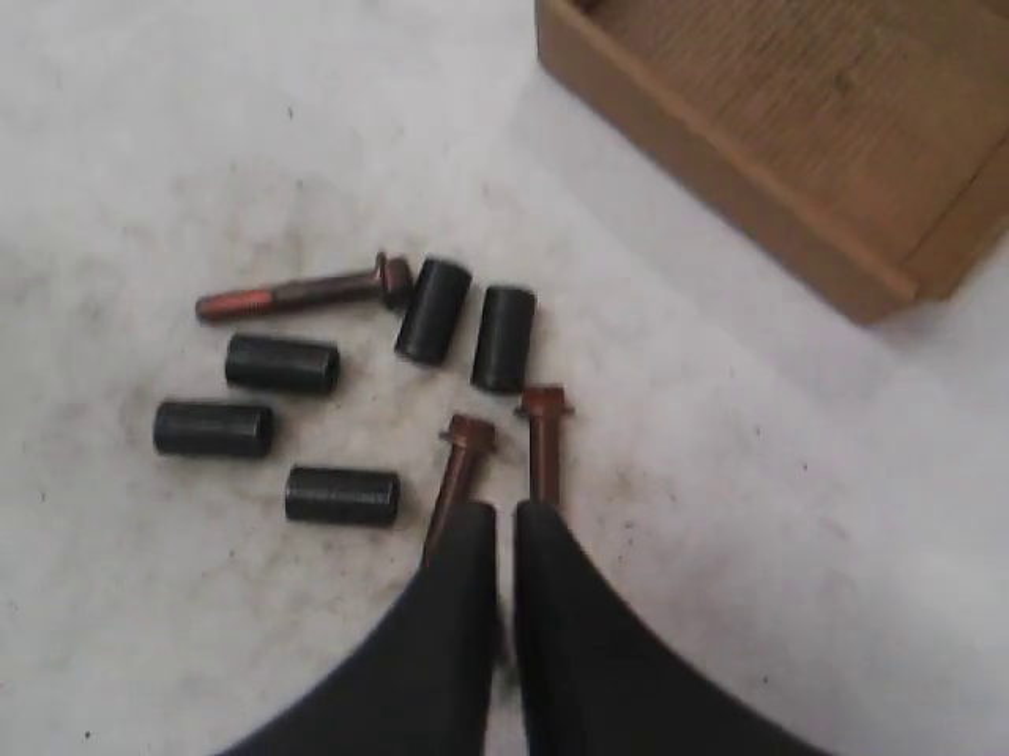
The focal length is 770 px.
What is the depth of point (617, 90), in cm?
25.7
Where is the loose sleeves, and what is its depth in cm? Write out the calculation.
Pixel: (281, 363)
Endpoints: (225, 358), (340, 371)
Size in pixels = √((340 − 225)² + (371 − 358)²) = 116 px
Physical size ≈ 3.6 cm
Depth = focal length × physical size ÷ size in pixels = 770 × 3.6 ÷ 116 = 23.9 cm
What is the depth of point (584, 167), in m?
0.280
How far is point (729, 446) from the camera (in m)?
0.261
